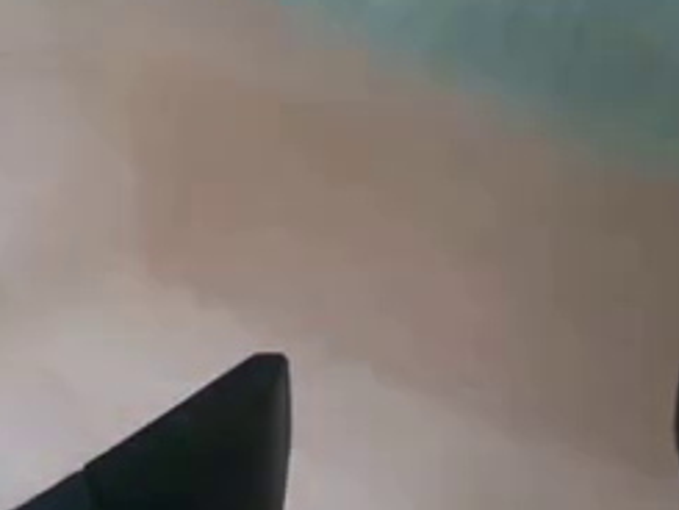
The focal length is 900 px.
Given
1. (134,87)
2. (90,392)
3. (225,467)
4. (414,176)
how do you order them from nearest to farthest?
(225,467) < (414,176) < (134,87) < (90,392)

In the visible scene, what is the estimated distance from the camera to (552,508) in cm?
14.3

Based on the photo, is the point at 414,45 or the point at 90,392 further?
the point at 90,392

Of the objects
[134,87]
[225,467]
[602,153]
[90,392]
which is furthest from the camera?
[90,392]

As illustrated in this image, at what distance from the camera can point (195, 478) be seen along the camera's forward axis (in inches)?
2.84

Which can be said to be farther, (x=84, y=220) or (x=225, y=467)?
(x=84, y=220)

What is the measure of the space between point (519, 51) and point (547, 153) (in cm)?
1.4

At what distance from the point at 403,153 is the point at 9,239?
0.441 feet

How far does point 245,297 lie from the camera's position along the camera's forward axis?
177 mm

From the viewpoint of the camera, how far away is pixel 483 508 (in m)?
0.154

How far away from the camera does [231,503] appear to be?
0.080m

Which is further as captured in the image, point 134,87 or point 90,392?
point 90,392

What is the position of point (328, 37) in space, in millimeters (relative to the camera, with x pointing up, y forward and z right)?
(34, 139, -1)

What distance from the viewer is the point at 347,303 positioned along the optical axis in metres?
0.158

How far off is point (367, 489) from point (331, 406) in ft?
0.059

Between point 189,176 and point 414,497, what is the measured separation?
0.074 metres

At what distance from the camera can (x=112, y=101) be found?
0.602ft

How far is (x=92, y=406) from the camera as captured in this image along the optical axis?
0.238 metres

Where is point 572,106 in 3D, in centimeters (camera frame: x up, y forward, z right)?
(1.9, 11.5, 3.1)

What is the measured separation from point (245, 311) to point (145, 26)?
57mm

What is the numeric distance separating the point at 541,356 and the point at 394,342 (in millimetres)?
29

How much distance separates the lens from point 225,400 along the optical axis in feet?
0.292

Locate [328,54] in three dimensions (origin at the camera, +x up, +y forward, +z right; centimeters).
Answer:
(3.1, 14.0, -0.1)
